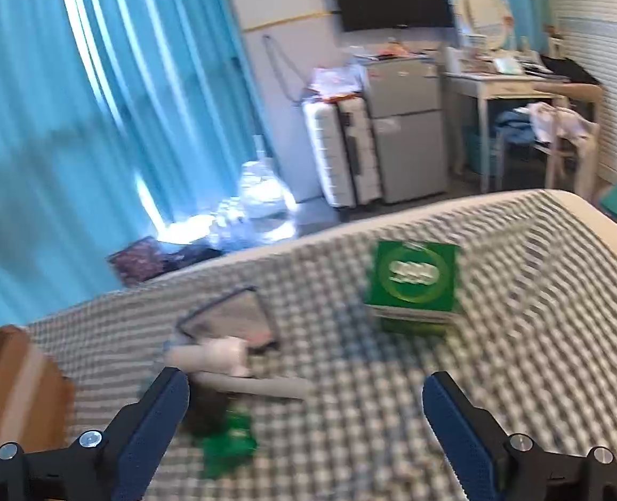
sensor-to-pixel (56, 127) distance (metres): 1.3
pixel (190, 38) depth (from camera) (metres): 1.6
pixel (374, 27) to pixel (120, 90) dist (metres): 1.6
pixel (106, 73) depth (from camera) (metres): 1.6
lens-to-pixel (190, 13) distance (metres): 1.6
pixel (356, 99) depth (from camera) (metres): 1.5
